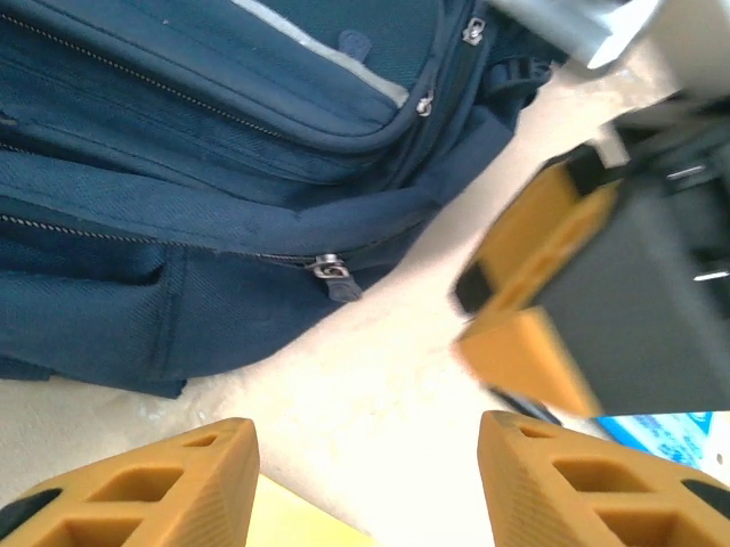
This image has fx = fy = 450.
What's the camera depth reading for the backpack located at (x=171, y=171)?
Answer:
~136 mm.
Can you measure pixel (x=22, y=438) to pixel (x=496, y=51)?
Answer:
~232 mm.
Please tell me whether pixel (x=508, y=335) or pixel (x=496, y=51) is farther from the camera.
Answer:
Pixel (x=496, y=51).
